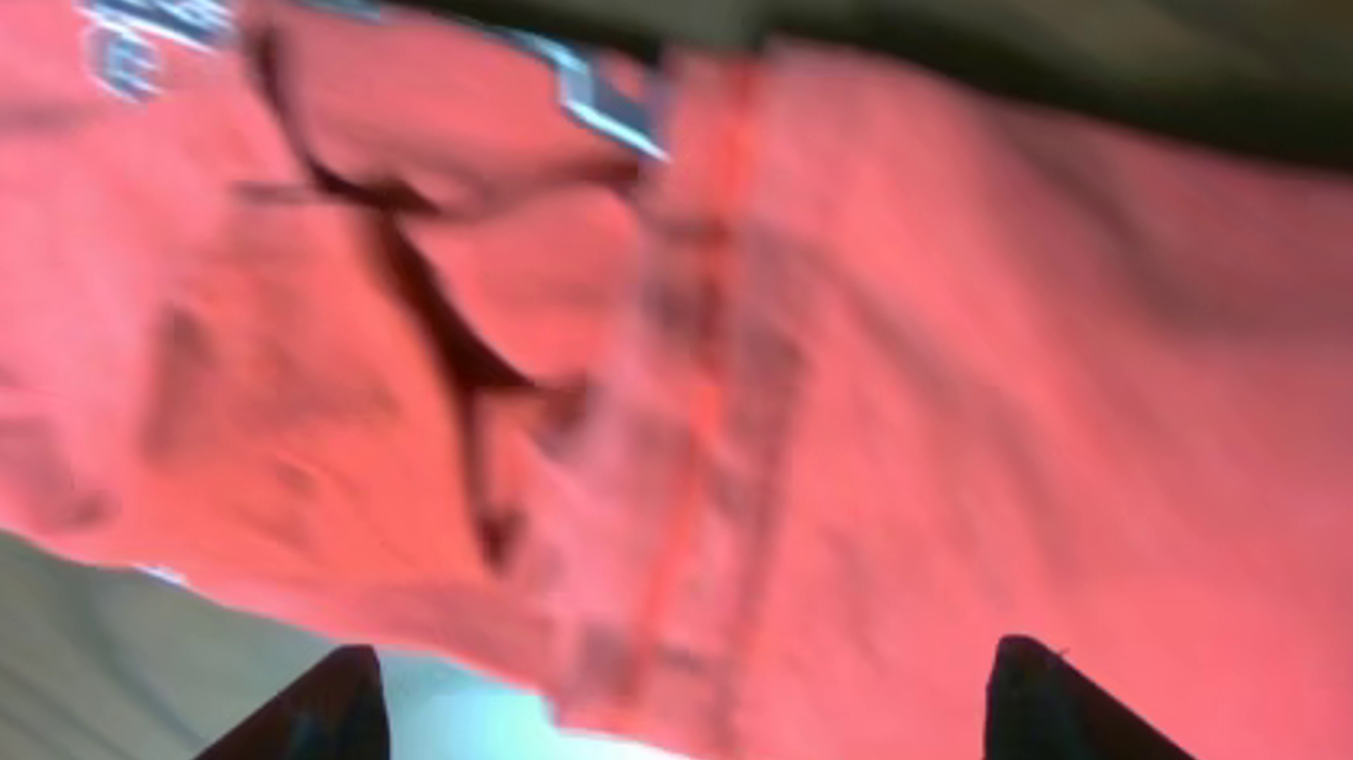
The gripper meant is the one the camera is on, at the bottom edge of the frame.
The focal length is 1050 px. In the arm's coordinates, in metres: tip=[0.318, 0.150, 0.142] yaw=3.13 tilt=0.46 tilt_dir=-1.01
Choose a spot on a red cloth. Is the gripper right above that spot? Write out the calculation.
Red cloth: at (858, 394)
Spot straight below the gripper: (844, 485)
Gap right in the image ~ 0.003 m
Gap up in the image ~ 0.020 m
Image right, in the arm's axes = (cos(yaw), sin(yaw)) = (cos(3.13), sin(3.13)) = (-1.000, 0.012)
Image up, in the arm's axes = (-sin(yaw), cos(yaw)) = (-0.012, -1.000)
Move = gap right * image right + gap up * image up = 0.003 * (-1.000, 0.012) + 0.020 * (-0.012, -1.000) = (-0.003, -0.020) m
Target = tip + move = (0.318, 0.150) + (-0.003, -0.020) = (0.315, 0.130) m
Length of the move = sqrt((-0.003)**2 + (-0.020)**2) = 0.02022 m
Lined up (within 0.02 m)? 0.02022 >= 0.02, so no
